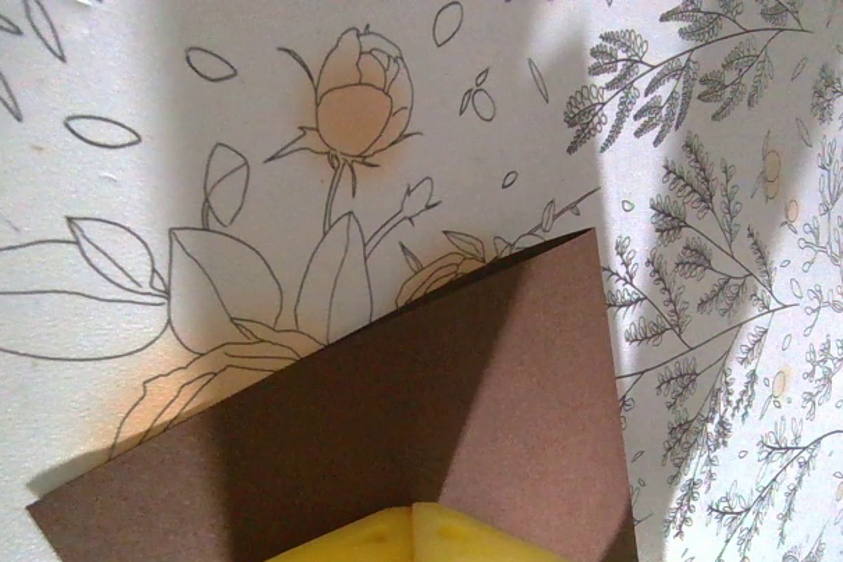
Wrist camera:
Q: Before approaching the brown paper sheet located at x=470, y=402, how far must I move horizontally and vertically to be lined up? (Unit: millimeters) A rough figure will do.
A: 10 mm to the right, 19 mm up
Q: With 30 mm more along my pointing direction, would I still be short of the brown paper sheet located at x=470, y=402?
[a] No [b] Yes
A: a
